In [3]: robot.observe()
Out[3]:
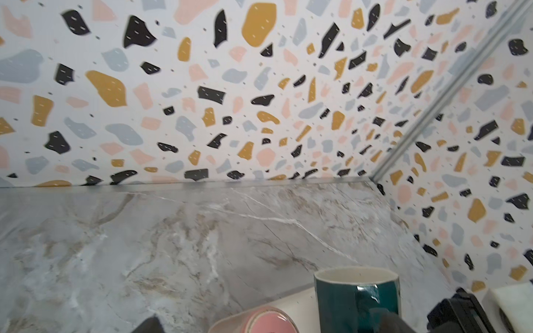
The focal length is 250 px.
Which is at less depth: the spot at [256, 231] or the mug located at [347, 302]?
mug located at [347, 302]
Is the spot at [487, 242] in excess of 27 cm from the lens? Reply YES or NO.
YES.
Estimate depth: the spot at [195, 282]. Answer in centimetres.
41.7
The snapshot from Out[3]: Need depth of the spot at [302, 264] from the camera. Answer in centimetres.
52.3
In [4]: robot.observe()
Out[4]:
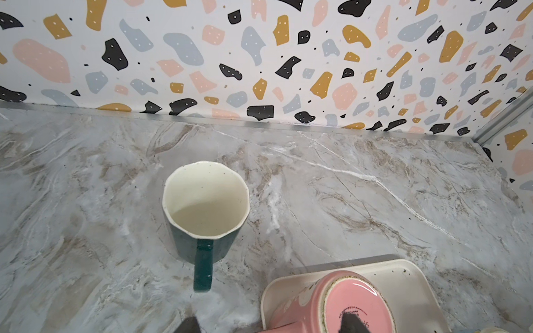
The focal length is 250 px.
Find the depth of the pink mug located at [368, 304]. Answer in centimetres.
21.3
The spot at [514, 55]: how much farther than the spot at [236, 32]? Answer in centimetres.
13.7
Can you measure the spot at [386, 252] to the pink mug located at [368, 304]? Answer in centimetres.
20.8
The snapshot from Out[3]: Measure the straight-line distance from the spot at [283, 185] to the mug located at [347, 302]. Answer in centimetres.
47.4
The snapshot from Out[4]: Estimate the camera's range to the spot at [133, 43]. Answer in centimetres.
37.3
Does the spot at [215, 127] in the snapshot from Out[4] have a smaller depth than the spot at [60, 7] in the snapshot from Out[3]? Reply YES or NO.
NO.
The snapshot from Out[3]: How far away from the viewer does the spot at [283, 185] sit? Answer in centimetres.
68.3
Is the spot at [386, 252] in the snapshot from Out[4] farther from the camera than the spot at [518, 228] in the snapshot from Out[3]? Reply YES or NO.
NO.
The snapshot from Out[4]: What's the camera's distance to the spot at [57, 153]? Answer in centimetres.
35.2
